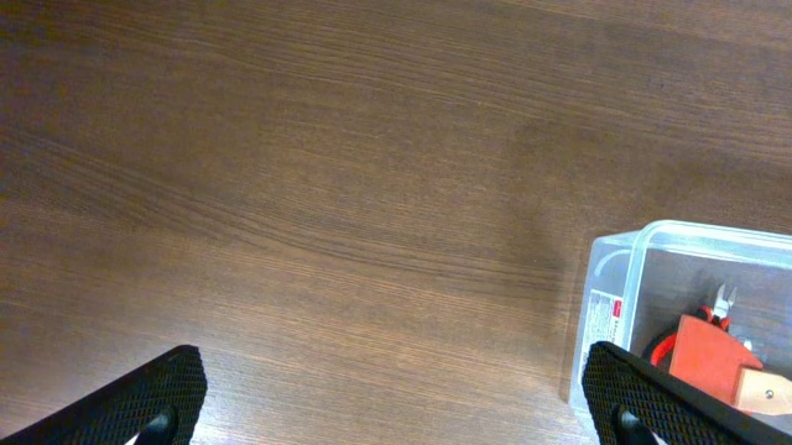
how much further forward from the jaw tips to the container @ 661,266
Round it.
24 centimetres
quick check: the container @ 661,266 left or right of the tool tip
right
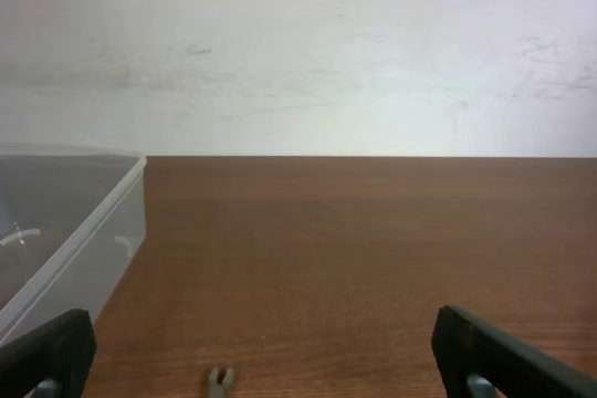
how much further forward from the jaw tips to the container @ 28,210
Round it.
30 centimetres
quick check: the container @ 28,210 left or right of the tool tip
left
